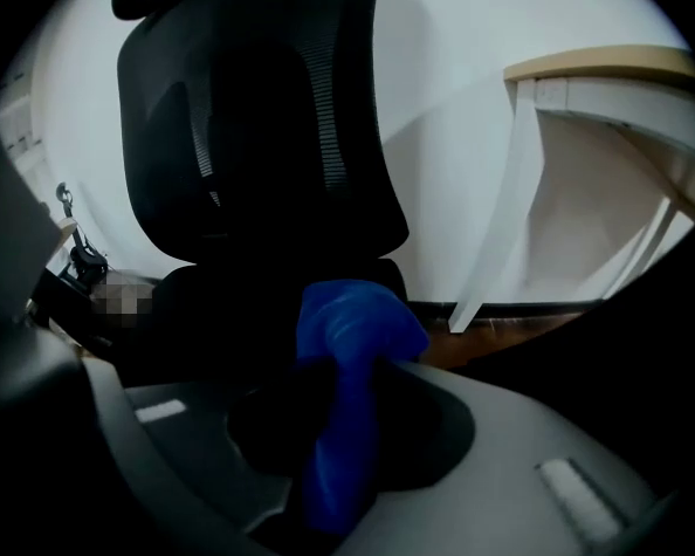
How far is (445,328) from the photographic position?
446mm

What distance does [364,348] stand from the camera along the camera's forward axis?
9.7cm

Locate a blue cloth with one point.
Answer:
[355,324]

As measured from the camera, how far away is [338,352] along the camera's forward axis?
9.8 centimetres

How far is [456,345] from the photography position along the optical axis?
414mm

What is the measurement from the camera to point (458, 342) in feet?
1.37

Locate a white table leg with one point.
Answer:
(511, 205)
